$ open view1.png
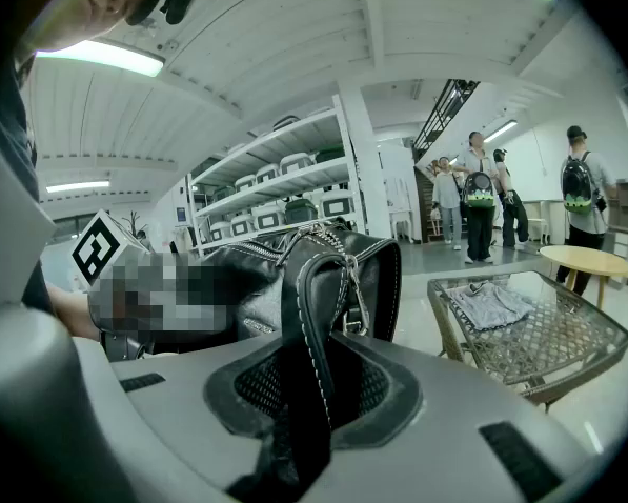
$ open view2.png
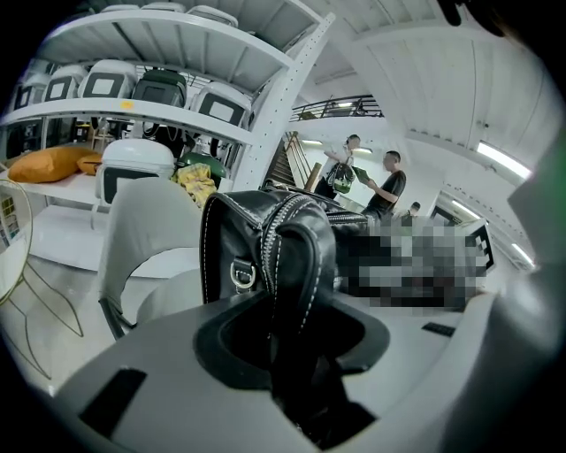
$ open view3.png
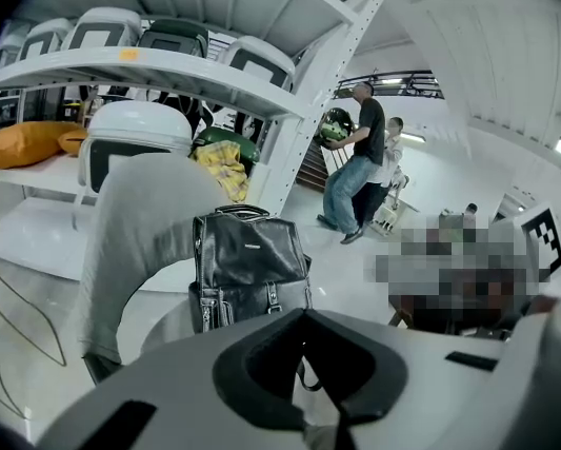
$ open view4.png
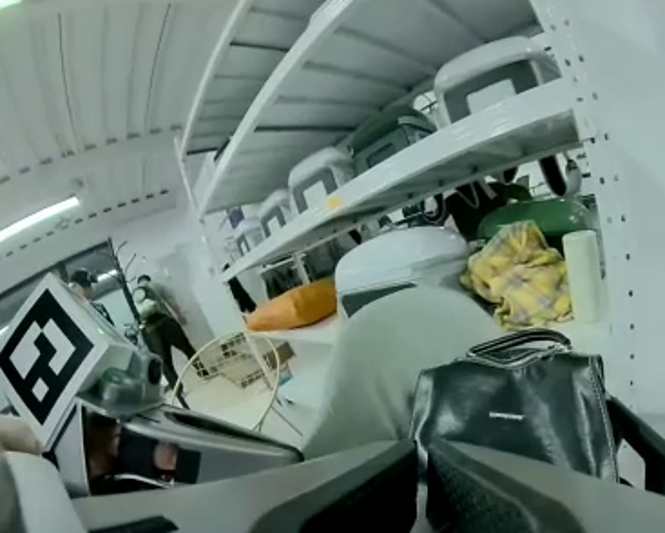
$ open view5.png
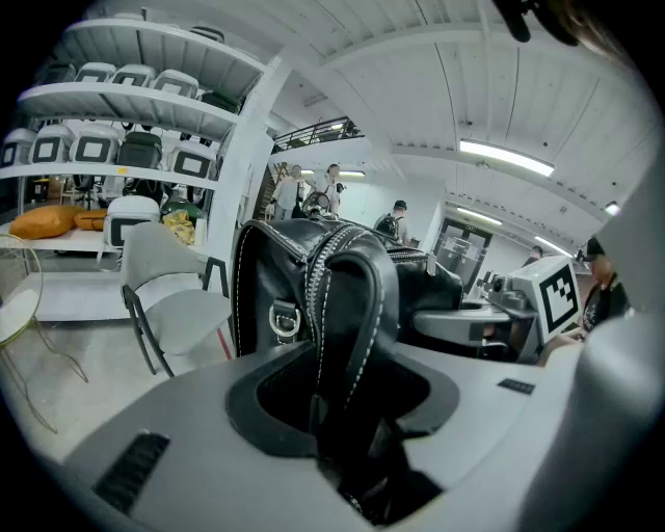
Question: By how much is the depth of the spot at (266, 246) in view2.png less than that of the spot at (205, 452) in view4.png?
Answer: 0.03 metres

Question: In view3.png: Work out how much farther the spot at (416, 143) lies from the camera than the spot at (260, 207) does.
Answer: 2.22 metres

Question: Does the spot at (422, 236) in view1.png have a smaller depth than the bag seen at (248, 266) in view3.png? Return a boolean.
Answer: false

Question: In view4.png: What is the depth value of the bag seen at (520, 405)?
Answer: 0.23 metres

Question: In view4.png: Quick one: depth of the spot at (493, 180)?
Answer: 1.00 metres

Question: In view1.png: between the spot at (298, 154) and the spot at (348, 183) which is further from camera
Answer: the spot at (348, 183)

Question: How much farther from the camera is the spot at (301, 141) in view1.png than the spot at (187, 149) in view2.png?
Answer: 0.58 metres

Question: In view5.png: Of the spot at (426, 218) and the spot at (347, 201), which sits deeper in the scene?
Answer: the spot at (347, 201)

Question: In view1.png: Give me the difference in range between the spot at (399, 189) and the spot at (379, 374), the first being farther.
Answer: 3.32 metres

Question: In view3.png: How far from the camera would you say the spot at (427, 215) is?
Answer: 2.79 metres

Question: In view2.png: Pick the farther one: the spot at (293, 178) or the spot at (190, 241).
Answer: the spot at (293, 178)

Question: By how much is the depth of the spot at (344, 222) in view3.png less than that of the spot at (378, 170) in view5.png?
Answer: 2.23 metres

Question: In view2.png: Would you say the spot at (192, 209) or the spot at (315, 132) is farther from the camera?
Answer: the spot at (315, 132)

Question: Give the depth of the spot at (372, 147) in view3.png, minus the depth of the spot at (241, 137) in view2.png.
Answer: 0.94 metres

